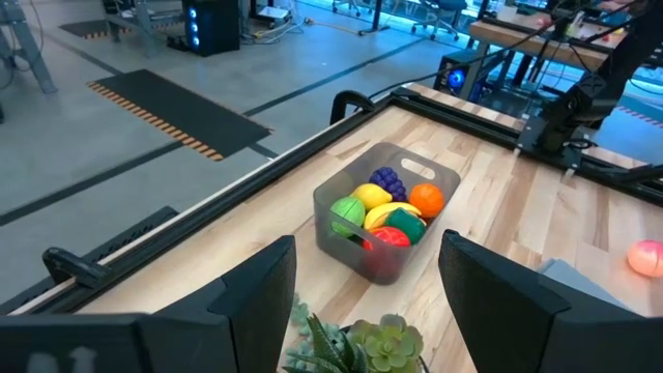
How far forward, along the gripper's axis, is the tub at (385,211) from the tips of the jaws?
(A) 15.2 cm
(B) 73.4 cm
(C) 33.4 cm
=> C
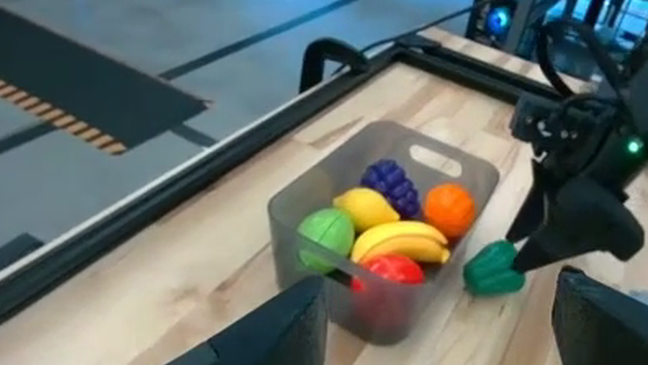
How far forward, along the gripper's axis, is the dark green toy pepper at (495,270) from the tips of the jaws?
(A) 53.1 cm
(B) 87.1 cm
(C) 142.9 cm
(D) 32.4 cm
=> D
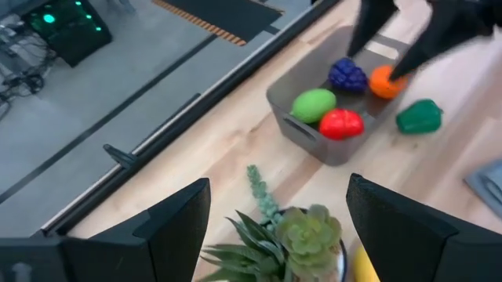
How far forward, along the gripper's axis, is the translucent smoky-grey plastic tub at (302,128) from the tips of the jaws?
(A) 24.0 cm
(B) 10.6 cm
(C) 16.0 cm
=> A
